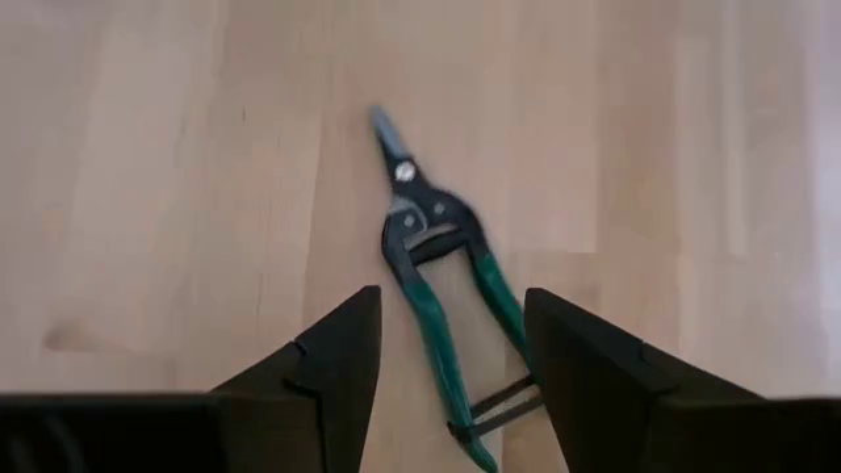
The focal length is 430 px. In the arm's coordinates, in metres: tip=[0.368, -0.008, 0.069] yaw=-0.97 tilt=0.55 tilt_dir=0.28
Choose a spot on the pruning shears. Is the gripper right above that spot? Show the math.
Pruning shears: at (434, 322)
Where the gripper would land: (407, 306)
Gap right in the image ≈ 0.012 m
Gap up in the image ≈ -0.007 m
Image right, in the arm's axes = (cos(yaw), sin(yaw)) = (cos(-0.97), sin(-0.97)) = (0.565, -0.825)
Image up, in the arm's axes = (-sin(yaw), cos(yaw)) = (0.825, 0.565)
Move = gap right × image right + gap up × image up = 0.012 × (0.565, -0.825) + (-0.007) × (0.825, 0.565) = (0.001, -0.014) m
New position = tip + move = (0.368, -0.008) + (0.001, -0.014) = (0.369, -0.022) m
Length of the move = √(0.001² + (-0.014)²) = 0.014 m
Lined up (within 0.02 m)? 0.014 < 0.02, so yes
